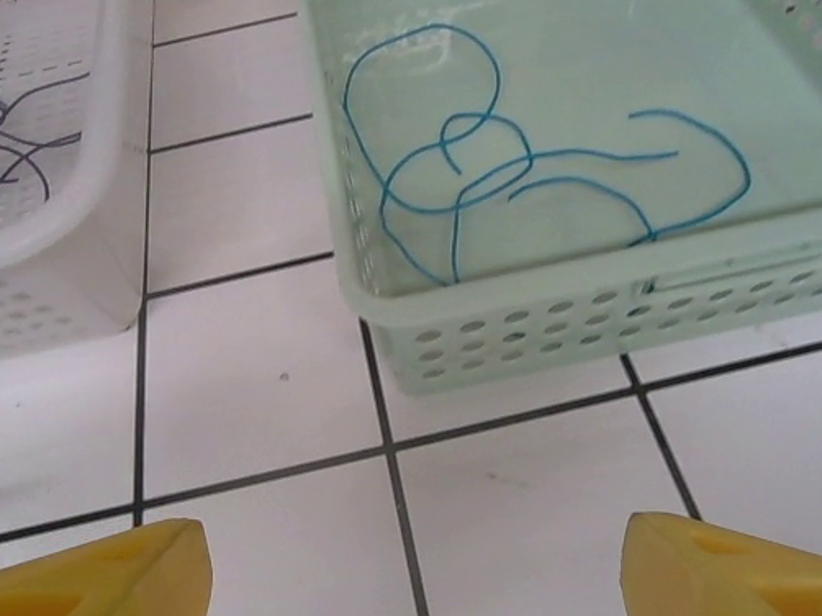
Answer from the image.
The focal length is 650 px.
Q: left or right of the gripper, the white basket near x=58, y=264?
A: Left.
Q: fingertips—the pale green basket near x=614, y=313 distance? Don't use digits.
A: Fifteen centimetres.
